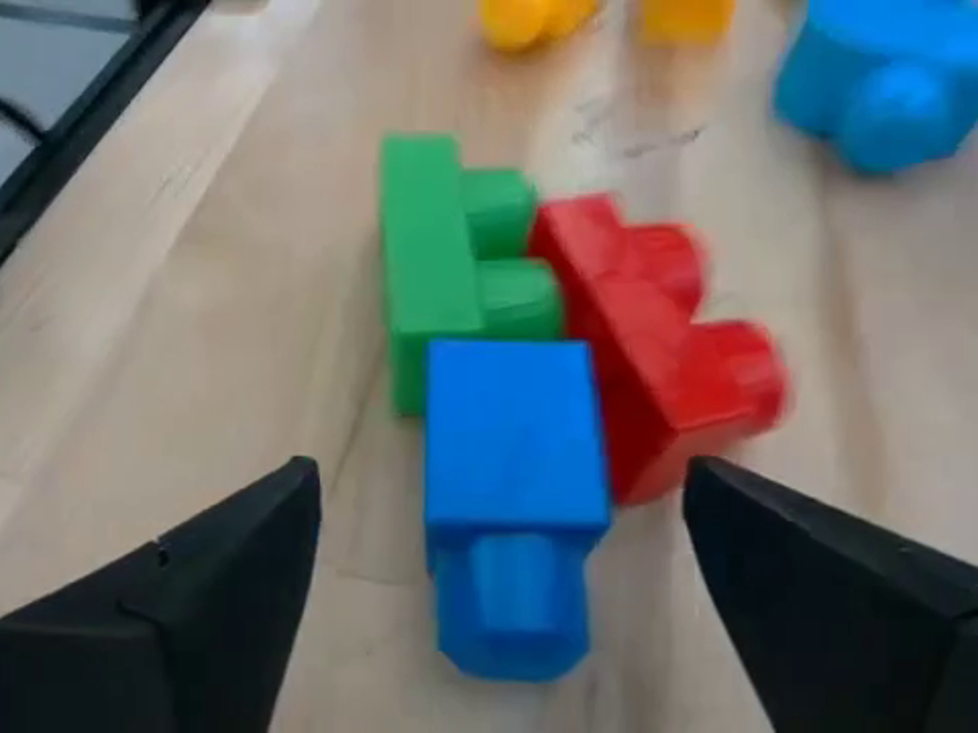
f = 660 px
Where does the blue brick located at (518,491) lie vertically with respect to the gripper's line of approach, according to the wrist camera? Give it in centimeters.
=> down 0.2 cm
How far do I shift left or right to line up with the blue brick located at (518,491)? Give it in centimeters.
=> right 0.3 cm
